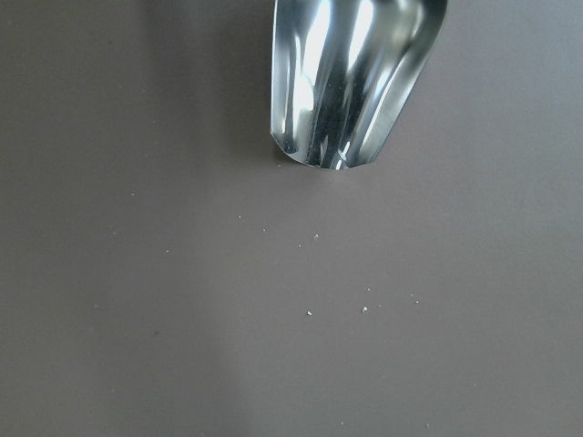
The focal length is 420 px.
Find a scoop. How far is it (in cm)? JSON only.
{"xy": [349, 61], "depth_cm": 25.8}
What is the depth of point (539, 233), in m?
0.302
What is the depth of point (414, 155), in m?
0.289
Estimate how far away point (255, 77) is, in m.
0.276
